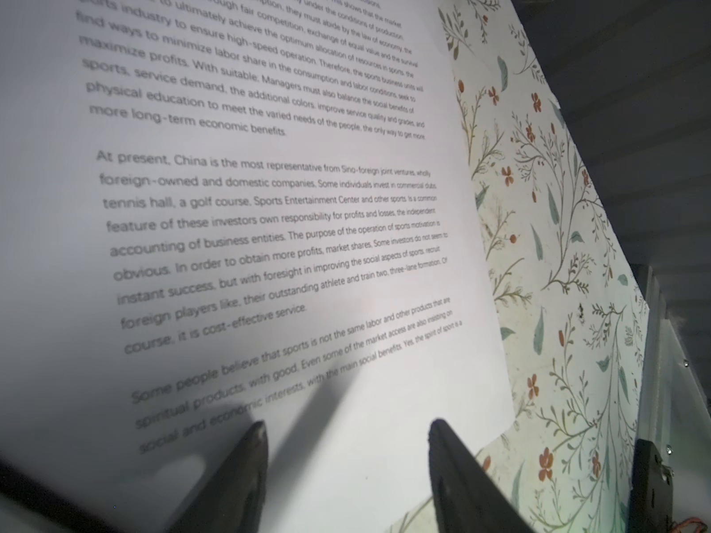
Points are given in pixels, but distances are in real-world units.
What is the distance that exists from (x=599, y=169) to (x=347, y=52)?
361 mm

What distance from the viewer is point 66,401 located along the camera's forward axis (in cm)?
7.2

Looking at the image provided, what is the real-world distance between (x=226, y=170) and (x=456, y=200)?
12.5cm

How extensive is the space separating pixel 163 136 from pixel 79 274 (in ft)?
0.146

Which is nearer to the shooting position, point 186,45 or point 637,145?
point 186,45

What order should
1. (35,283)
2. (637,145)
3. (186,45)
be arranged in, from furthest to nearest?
(637,145) > (186,45) > (35,283)

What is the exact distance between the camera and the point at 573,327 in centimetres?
24.1

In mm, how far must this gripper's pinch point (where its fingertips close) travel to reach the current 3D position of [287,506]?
32

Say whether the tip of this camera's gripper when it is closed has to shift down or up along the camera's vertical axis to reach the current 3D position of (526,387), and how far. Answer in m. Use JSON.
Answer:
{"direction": "down", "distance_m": 0.021}

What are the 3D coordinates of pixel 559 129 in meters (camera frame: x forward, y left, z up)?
(0.276, -0.185, 0.116)

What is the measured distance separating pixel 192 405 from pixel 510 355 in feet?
0.573

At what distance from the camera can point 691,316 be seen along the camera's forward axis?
1.346 feet

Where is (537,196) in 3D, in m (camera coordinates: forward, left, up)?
(0.233, -0.140, 0.050)

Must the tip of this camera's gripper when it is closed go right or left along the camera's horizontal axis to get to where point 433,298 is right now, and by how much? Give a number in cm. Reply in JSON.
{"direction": "right", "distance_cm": 4.2}

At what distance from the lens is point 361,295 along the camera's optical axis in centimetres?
12.8

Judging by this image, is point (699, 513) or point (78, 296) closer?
point (78, 296)

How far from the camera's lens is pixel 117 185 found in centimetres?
8.4

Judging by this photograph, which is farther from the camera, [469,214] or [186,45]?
[469,214]

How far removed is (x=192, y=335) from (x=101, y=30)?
0.088 metres

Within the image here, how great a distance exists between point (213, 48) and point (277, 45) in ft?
0.086

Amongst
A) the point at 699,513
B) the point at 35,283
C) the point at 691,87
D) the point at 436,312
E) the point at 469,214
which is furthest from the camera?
the point at 699,513

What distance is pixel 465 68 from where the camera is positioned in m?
0.198

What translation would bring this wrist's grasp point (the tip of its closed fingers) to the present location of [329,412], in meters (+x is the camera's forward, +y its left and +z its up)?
(0.018, 0.007, 0.000)

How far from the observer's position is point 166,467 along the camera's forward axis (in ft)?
0.268

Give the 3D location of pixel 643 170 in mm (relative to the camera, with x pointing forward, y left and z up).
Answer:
(334, -315, 98)

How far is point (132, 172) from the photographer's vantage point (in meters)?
0.086

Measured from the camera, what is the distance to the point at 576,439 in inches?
8.68
